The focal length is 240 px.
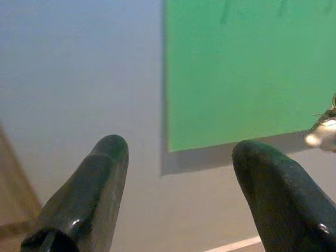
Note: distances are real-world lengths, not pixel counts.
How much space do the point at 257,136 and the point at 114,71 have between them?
323mm

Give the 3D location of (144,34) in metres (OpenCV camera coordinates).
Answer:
(-0.035, -0.131, 0.343)

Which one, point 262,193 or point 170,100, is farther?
point 170,100

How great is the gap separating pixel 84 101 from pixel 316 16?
39.3cm

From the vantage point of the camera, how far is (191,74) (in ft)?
1.276

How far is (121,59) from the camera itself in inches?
14.03

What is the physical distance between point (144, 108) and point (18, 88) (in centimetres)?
19.2

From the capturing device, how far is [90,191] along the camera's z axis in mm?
61

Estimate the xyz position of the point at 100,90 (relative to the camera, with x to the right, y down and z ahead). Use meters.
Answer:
(-0.106, -0.056, 0.377)

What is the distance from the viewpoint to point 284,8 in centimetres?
36.2

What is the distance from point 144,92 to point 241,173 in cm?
31.9

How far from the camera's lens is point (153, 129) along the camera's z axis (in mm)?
446

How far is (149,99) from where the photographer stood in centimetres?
40.6

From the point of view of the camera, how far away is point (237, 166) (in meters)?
0.098

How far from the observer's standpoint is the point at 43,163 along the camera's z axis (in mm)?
431

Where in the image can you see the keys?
[328, 128]

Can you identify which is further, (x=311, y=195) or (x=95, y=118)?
(x=95, y=118)

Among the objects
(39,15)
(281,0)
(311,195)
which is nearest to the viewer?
(311,195)
